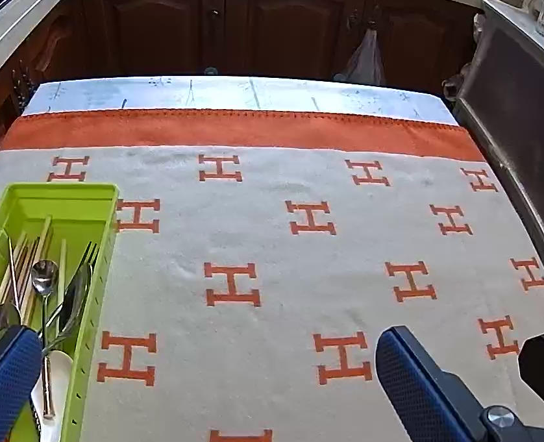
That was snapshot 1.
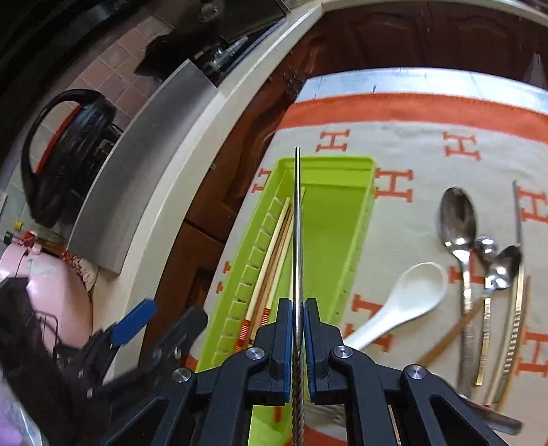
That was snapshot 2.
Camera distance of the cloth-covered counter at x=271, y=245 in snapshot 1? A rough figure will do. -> 15 inches
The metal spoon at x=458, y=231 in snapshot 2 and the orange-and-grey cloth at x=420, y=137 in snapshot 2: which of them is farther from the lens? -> the orange-and-grey cloth
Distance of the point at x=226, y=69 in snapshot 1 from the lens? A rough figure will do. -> 40 inches
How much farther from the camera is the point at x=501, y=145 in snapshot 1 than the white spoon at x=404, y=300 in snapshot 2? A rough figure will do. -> 30 inches
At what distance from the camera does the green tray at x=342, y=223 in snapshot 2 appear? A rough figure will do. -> 10 inches
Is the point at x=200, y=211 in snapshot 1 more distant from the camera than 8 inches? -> yes
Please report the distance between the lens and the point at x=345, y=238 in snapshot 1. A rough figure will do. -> 16 inches
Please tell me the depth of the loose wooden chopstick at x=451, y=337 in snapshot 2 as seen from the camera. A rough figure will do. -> 5 inches
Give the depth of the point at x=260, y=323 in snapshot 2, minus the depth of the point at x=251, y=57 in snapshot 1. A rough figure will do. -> -30 inches
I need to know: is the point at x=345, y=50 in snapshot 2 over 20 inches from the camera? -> yes
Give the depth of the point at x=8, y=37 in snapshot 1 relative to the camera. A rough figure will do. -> 18 inches
